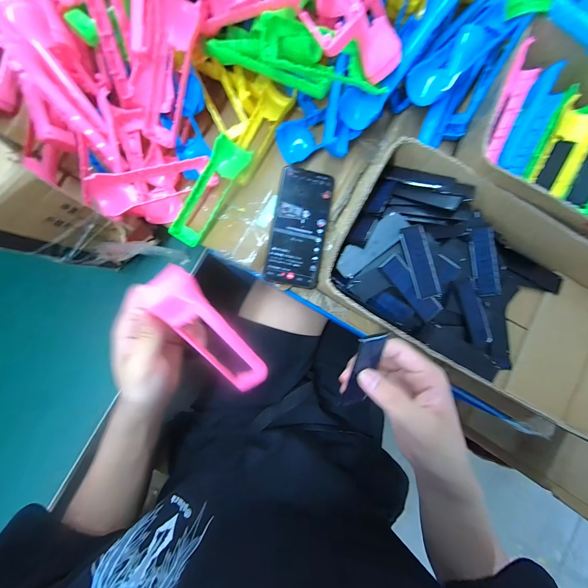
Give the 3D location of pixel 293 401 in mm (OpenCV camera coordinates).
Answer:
(-1, 178, 410)

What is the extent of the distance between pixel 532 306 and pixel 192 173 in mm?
542

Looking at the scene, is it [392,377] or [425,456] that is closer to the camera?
[425,456]

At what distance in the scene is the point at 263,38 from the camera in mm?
259

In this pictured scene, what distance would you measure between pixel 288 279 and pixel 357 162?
20.8cm

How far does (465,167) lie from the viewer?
30.7cm

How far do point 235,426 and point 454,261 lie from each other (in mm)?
402

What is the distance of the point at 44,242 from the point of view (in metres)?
0.256

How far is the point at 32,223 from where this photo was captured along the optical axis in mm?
231

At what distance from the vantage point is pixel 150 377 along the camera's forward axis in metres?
0.235

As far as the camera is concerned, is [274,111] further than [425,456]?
Yes

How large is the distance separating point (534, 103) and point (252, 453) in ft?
1.959

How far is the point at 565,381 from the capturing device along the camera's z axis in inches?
14.57

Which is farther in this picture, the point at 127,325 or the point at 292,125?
the point at 292,125

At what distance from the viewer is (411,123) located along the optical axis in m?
0.377

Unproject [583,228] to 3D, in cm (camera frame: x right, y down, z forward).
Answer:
(36.7, -8.2, 31.3)

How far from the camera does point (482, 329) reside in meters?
0.335

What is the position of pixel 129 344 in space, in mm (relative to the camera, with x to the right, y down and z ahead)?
(-155, 47, 233)

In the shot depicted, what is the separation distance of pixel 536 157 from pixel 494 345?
263 mm

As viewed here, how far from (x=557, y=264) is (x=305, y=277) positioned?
1.510 feet

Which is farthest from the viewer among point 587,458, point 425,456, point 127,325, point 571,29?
point 587,458

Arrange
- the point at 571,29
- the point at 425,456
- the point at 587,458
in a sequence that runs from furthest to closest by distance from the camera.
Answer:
the point at 587,458 → the point at 571,29 → the point at 425,456

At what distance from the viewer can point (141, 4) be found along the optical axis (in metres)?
0.274
